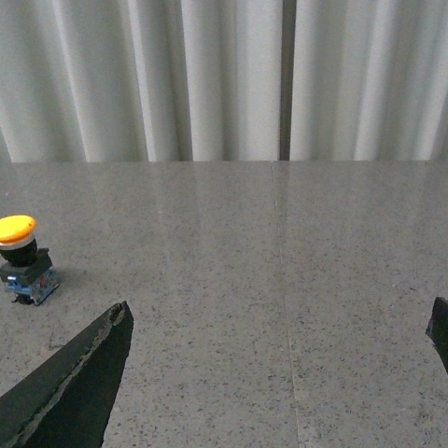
The gap from the gripper tips to the yellow button at column 10, row 229 is around 291 mm.
